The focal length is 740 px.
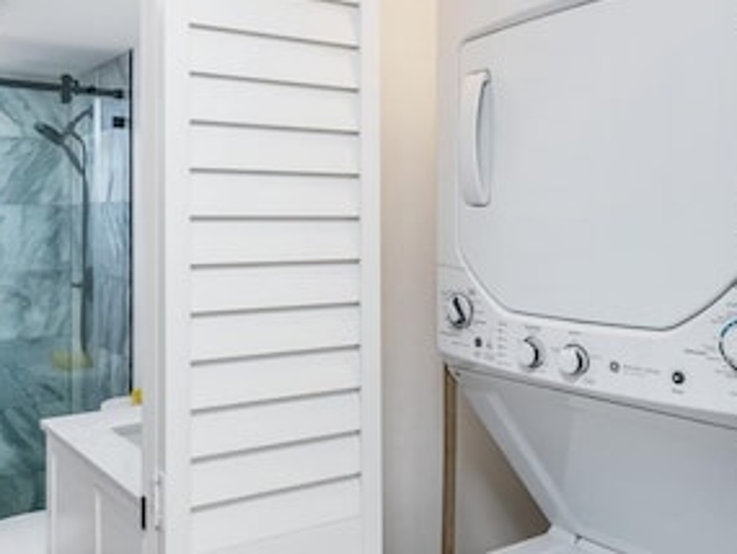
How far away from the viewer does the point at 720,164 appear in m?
1.03

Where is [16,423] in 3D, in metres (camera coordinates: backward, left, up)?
(-3.15, 1.53, -0.62)

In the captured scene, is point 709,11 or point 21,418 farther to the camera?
point 21,418

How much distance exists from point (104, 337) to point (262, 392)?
217 cm

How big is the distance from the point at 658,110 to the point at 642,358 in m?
0.36

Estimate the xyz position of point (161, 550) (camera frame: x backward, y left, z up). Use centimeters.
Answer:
(-121, 34, -43)

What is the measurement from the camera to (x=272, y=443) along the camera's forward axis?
1.29 metres

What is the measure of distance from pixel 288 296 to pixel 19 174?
225 centimetres

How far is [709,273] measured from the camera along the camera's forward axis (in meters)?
1.05

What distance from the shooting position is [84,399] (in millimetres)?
3254

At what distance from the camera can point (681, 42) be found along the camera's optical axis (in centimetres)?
105

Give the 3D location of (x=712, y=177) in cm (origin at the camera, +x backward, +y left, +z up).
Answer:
(-103, -46, 14)

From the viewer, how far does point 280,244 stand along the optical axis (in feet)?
4.16

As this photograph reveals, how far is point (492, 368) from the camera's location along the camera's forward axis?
1.37 metres

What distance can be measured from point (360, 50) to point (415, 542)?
1.08 metres

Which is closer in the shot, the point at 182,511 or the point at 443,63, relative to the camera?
the point at 182,511

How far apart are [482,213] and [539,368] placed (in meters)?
0.29

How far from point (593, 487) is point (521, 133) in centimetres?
67

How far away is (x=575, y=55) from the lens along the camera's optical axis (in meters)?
1.18

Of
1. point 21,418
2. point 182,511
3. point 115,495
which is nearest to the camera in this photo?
point 182,511

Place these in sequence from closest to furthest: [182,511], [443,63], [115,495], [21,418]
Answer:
[182,511] → [443,63] → [115,495] → [21,418]

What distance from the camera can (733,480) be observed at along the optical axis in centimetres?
119

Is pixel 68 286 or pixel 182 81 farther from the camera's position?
pixel 68 286
